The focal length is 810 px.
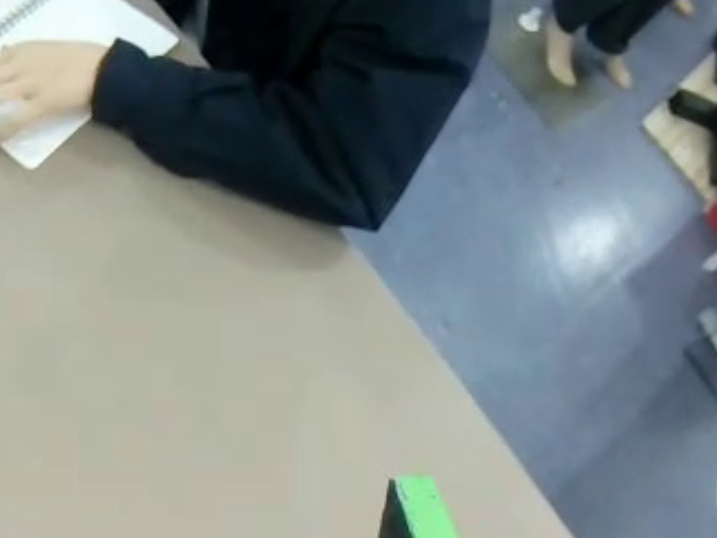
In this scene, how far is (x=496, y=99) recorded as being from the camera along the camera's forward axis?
2.143 metres

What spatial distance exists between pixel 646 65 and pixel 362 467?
6.989ft

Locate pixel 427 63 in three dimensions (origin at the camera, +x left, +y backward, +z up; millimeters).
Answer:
(-62, -682, 175)

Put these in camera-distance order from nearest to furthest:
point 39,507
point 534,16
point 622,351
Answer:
point 39,507
point 622,351
point 534,16

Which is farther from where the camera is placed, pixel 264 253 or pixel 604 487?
pixel 604 487

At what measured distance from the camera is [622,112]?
7.519ft

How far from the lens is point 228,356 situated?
675mm

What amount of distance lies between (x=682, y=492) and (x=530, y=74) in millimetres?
1179

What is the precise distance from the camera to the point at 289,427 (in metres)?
0.668

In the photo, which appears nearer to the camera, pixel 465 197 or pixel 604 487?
pixel 604 487

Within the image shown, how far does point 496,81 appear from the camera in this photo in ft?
7.120

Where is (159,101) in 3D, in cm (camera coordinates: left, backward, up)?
(16.8, -67.8, 14.6)

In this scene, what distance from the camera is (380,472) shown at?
678 millimetres

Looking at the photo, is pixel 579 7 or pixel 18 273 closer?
pixel 18 273

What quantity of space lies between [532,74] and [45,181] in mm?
1788

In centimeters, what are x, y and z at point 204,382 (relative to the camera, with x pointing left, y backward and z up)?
(12.6, -66.0, -9.4)

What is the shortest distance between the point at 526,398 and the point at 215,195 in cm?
124.4

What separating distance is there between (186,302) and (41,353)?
0.131m

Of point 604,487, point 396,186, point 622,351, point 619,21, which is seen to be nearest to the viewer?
point 396,186

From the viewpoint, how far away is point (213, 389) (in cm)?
66.0

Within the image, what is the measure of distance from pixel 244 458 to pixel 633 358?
5.001 feet

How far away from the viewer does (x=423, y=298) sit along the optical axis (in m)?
1.823

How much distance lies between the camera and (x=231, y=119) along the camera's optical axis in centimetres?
68.2
